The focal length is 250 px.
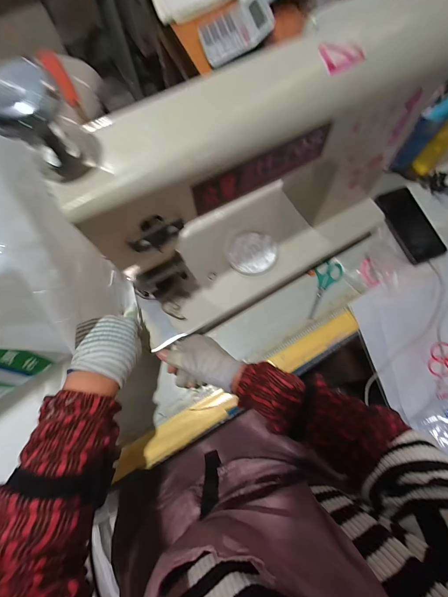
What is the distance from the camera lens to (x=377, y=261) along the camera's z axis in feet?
1.552

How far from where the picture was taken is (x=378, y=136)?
34.4 cm

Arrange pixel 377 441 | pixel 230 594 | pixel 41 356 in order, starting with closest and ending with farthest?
pixel 230 594 < pixel 377 441 < pixel 41 356

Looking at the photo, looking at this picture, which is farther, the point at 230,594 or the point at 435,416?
the point at 435,416

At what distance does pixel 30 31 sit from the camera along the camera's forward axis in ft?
4.312

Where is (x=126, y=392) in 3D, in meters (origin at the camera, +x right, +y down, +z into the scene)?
(-0.173, 0.174, 0.441)

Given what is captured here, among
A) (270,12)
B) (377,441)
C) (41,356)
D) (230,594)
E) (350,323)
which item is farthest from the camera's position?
(270,12)

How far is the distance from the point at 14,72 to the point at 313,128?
246 mm

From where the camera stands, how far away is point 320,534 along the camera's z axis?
201 mm

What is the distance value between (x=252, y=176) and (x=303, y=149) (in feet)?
0.204

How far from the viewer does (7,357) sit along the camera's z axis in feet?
1.165

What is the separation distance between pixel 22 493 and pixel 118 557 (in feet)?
1.097

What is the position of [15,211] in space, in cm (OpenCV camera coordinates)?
(-18.1, -7.2, 23.8)

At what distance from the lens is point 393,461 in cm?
23.6

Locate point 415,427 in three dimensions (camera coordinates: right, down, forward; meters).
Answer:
(0.396, 0.269, 0.476)

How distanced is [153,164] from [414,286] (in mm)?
501

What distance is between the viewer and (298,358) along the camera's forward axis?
444mm

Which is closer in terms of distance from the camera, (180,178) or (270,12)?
(180,178)

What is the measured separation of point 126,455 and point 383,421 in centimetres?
39.4

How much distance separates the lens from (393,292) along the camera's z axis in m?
0.471

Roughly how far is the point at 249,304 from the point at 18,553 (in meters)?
0.403

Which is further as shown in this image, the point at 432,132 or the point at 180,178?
the point at 432,132

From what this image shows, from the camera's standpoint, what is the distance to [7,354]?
1.164ft
